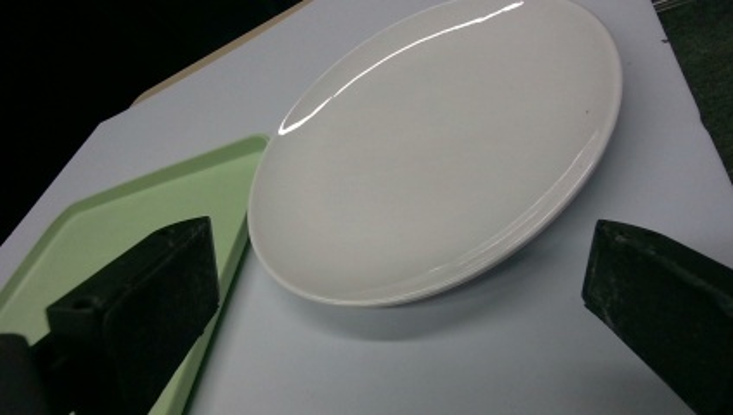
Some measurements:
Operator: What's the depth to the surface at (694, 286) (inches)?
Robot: 2.5 in
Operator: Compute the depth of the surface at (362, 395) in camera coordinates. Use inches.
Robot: 5.7 in
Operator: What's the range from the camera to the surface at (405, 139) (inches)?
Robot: 8.4 in
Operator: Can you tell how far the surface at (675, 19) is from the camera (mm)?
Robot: 917 mm
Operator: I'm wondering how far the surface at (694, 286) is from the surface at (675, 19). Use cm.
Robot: 120.5 cm
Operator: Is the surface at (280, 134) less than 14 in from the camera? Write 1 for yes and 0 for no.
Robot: 1
